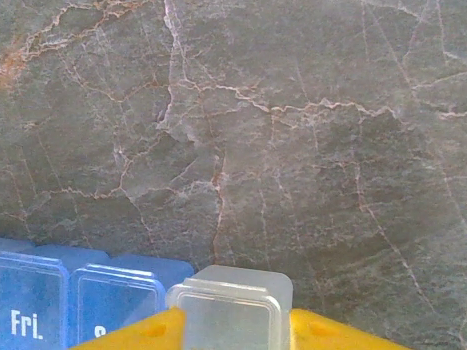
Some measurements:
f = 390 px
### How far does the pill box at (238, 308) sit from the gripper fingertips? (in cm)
roughly 0.7 cm

